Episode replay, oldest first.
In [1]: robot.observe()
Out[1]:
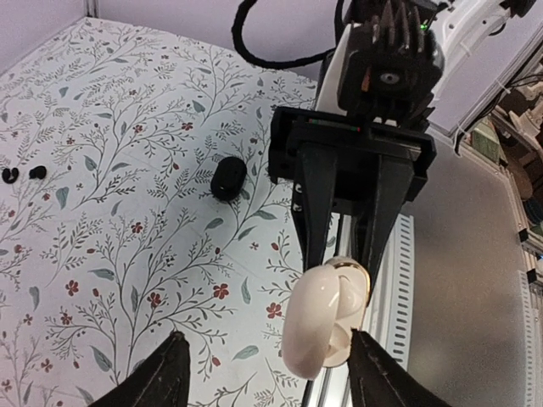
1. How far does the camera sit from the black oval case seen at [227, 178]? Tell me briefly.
Around 0.359 m.
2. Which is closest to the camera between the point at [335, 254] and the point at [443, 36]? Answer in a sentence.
I'd say the point at [443, 36].
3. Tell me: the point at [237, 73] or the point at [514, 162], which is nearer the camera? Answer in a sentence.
The point at [237, 73] is nearer the lens.
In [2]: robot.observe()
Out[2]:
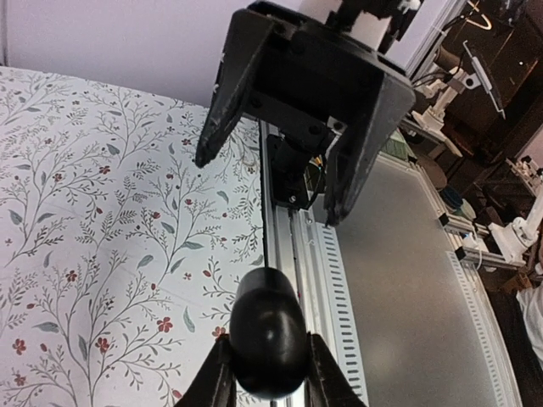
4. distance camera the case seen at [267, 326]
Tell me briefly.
Roughly 0.076 m from the viewpoint.
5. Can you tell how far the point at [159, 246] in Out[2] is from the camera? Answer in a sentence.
The camera is 0.347 m from the point at [159, 246] in Out[2].
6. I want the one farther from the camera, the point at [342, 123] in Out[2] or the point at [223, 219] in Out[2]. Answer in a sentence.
The point at [223, 219] in Out[2] lies farther out.
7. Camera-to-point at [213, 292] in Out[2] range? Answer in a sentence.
Its depth is about 0.335 m.
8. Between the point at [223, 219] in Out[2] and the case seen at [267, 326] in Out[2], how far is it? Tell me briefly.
Just about 0.348 m.
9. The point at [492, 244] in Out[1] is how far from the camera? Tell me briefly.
Looks like 0.472 m.
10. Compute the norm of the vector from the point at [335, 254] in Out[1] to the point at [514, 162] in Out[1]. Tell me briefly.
Looks like 1.912 m.
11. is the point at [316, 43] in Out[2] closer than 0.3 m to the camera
yes
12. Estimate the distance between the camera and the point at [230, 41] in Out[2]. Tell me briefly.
0.115 m from the camera.
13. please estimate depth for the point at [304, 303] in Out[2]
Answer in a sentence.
It's 0.370 m away.
